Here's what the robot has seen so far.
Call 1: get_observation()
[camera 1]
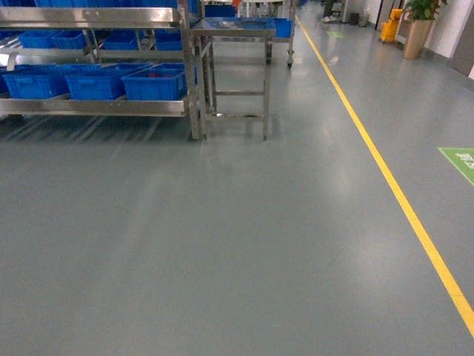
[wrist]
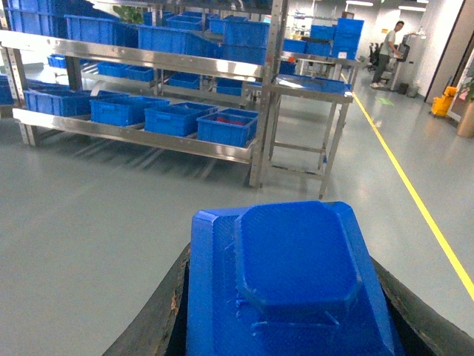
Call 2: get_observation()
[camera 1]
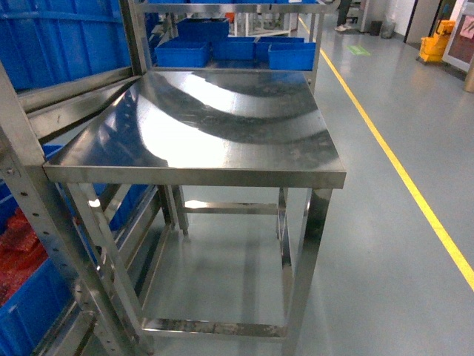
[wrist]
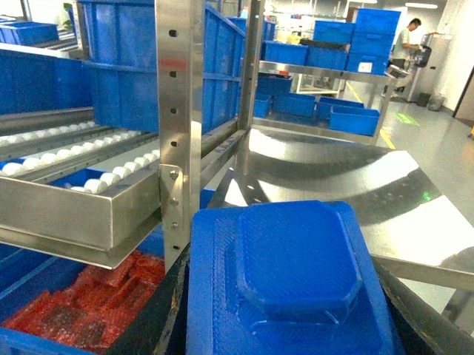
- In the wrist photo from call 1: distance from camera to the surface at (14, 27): 2.0 m
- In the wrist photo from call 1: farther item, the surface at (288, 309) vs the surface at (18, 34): the surface at (18, 34)
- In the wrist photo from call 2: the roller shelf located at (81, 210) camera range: 0.4 m
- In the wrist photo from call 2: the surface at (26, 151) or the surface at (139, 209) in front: the surface at (139, 209)
